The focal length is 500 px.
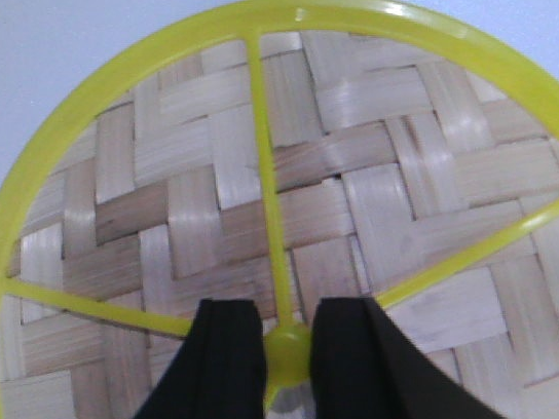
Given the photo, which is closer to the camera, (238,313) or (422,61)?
(238,313)

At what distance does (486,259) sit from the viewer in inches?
5.25

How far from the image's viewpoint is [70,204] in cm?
15.7

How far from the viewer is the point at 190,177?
0.148 meters

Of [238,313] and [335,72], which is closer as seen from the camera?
[238,313]

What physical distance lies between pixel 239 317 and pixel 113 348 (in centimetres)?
5.6

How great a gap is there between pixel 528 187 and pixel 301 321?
0.072 meters

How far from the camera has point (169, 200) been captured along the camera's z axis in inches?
5.79

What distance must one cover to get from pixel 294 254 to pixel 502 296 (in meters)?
0.055

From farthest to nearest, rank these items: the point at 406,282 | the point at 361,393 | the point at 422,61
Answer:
the point at 422,61
the point at 406,282
the point at 361,393

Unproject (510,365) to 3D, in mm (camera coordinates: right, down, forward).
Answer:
(58, 39, 128)

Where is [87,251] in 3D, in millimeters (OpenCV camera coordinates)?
(-57, 12, 151)

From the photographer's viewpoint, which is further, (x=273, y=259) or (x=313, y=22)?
(x=313, y=22)

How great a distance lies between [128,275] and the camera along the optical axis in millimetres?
145

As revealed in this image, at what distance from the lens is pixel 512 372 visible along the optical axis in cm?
12.7

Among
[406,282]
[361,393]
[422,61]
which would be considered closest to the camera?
[361,393]

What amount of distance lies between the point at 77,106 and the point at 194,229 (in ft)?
0.194

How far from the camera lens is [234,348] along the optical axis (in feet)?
0.308

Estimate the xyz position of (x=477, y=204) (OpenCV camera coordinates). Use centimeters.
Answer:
(5.4, -0.1, 13.8)

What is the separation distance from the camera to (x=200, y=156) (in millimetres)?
149

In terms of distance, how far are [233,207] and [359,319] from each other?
0.053 meters

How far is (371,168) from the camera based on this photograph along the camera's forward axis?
14.0cm

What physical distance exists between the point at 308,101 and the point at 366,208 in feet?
0.121
